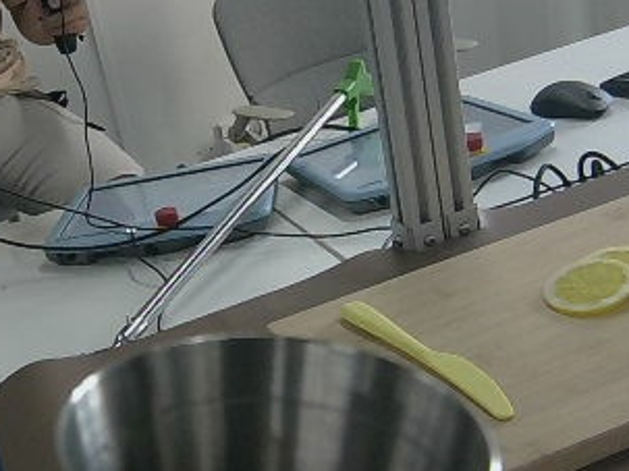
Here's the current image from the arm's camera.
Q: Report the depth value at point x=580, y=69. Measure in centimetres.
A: Approx. 157.3 cm
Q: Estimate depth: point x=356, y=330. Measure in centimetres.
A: Approx. 68.4 cm
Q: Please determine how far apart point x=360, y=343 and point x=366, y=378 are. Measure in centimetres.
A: Approx. 37.3 cm
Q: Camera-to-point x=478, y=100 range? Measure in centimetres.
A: Approx. 140.2 cm
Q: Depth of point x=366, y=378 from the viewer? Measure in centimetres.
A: Approx. 29.4 cm
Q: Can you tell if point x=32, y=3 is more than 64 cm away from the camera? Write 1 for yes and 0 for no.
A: 1
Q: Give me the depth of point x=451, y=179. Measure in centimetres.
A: Approx. 80.6 cm
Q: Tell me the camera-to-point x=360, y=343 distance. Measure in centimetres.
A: Approx. 66.6 cm
